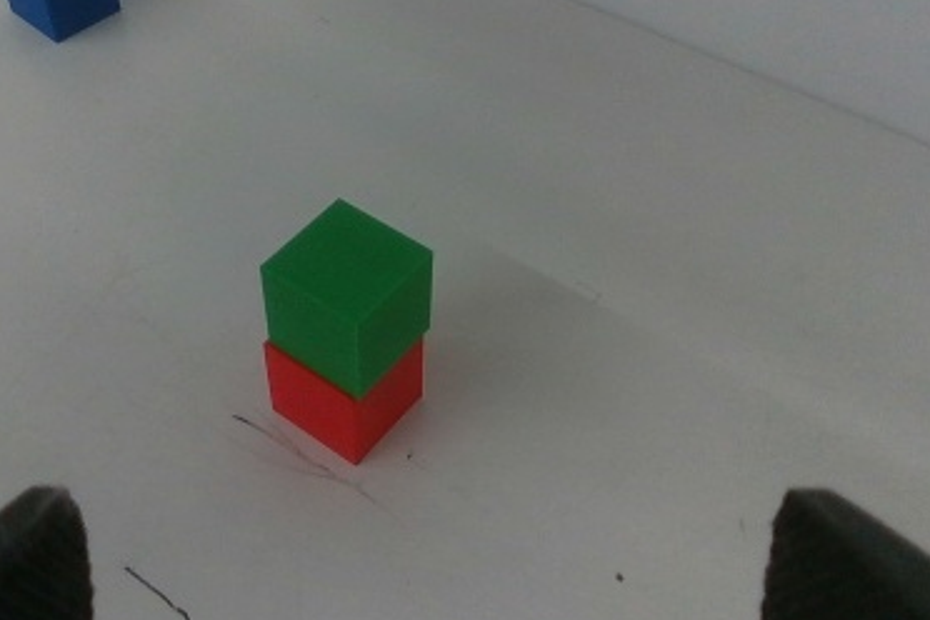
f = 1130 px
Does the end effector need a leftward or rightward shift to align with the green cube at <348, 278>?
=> left
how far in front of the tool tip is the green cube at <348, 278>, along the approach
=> about 0.290 meters
